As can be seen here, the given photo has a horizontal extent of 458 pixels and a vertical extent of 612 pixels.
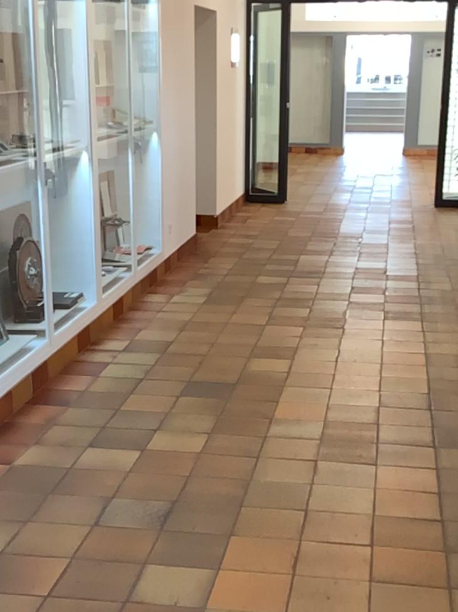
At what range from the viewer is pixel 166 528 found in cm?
360

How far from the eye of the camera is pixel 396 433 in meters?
4.46

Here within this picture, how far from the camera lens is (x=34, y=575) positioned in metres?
3.26

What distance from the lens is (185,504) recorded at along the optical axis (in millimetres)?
3792

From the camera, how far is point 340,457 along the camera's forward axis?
4.22 m

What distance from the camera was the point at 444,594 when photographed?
3.12 meters

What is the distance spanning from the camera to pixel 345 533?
11.6 feet

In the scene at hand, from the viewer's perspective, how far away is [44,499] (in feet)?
12.5
